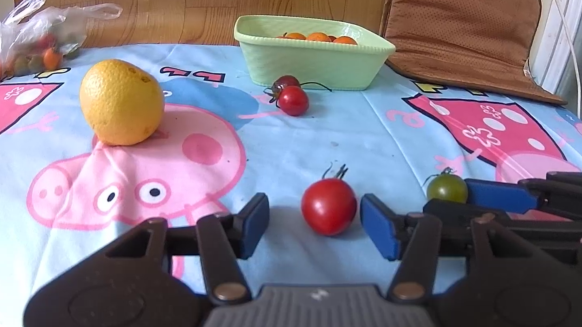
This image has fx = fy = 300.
Relative to the brown cushion at column 461, row 19, is the red tomato at column 328, row 204 on the left or the right in the image?
Answer: left
hey, quick one: if someone slid the red tomato at column 328, row 204 over to the brown cushion at column 461, row 19, would it be getting closer to the camera or farther from it?
Answer: farther
Which way must the cartoon-print cloth at column 65, row 193 move to reach the brown cushion at column 461, row 19, left or right?
Answer: right
